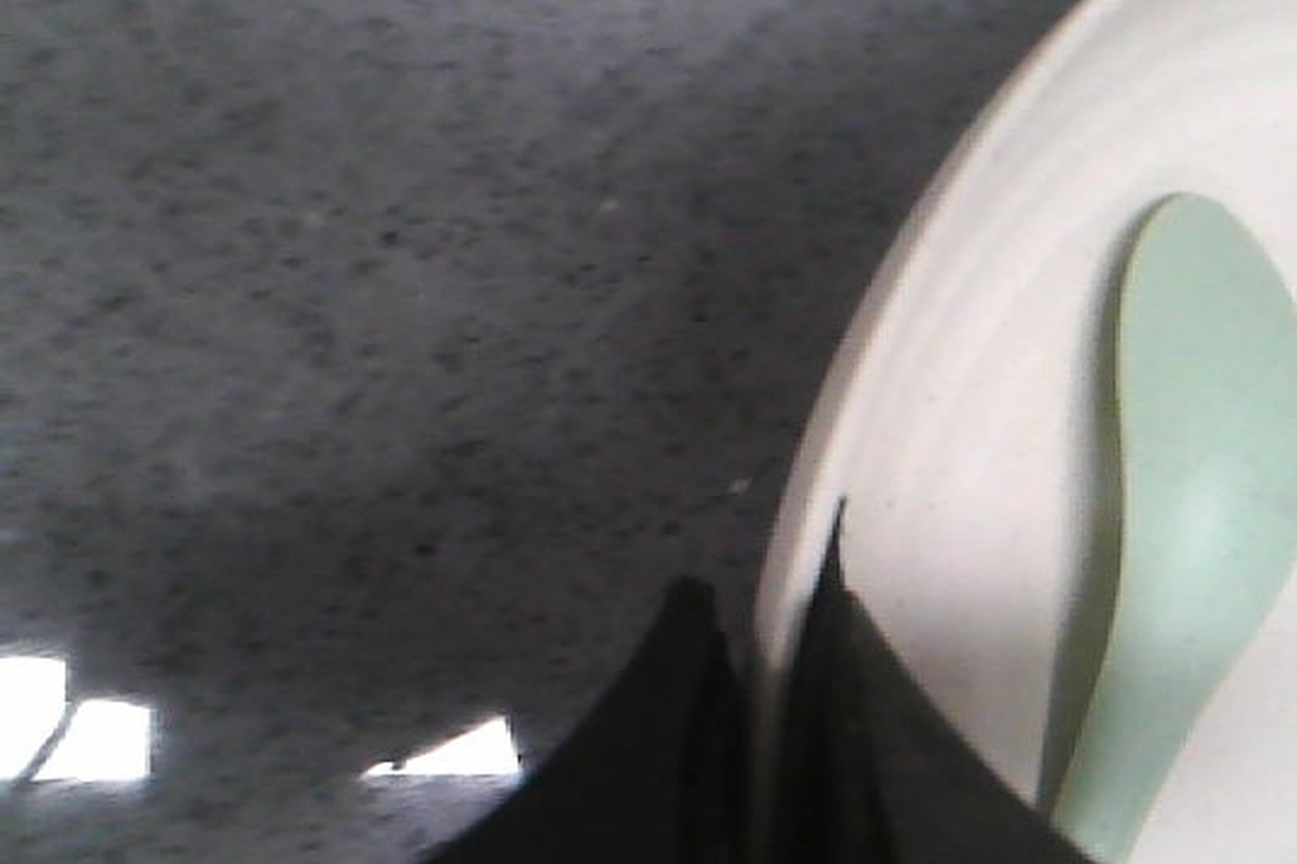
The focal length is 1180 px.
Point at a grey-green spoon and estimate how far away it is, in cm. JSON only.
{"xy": [1218, 383], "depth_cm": 18.1}
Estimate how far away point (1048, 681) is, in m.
0.171
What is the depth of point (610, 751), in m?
0.085
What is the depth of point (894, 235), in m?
0.223
